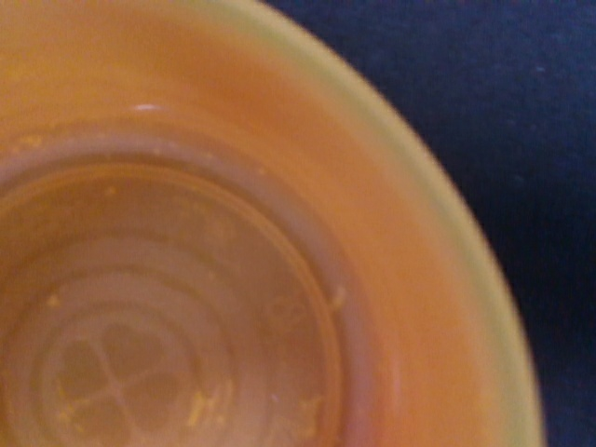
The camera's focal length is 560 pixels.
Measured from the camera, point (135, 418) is 10.9 cm away.
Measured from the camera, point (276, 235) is 11.0 cm away.
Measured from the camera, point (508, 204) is 11.5 cm away.
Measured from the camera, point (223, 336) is 10.9 cm away.
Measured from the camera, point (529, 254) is 11.5 cm away.
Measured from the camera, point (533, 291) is 11.5 cm away.
